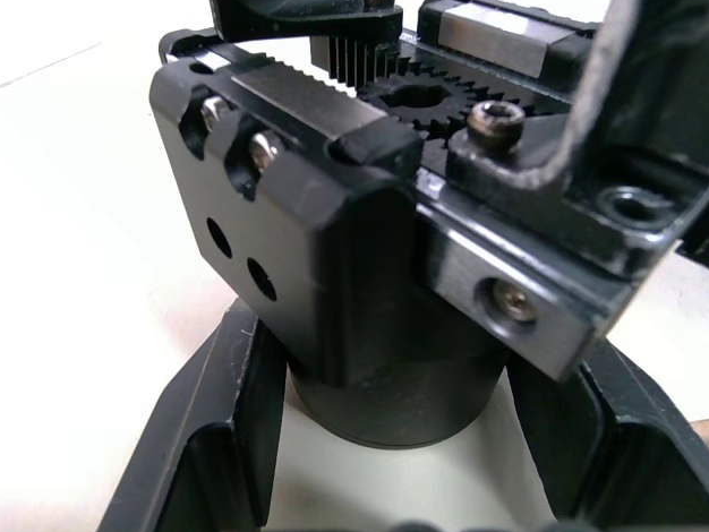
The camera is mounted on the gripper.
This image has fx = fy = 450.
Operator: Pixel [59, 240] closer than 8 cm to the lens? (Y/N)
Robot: N
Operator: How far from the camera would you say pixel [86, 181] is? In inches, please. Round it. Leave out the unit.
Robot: 6
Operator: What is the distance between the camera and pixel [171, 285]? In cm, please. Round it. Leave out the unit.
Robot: 11
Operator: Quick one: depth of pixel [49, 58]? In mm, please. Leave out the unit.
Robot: 216
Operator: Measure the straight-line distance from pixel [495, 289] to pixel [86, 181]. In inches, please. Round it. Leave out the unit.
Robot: 6
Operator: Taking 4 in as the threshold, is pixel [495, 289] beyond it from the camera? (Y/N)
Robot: N
